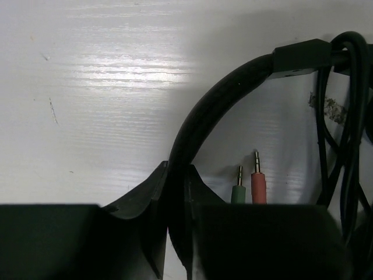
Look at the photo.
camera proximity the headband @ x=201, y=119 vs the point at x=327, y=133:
headband @ x=201, y=119
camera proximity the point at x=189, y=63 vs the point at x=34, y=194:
point at x=189, y=63
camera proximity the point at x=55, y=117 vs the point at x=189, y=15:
point at x=189, y=15
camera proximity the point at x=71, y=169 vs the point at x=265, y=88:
point at x=265, y=88
